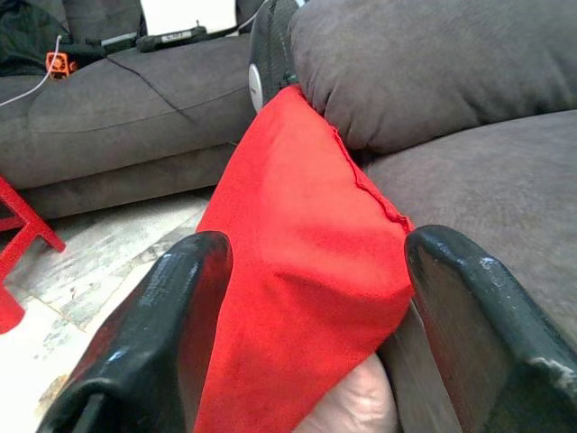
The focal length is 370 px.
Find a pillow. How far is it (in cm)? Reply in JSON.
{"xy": [297, 244], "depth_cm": 26.0}
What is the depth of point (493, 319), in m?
0.062
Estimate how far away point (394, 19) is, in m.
0.361
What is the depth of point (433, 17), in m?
0.358
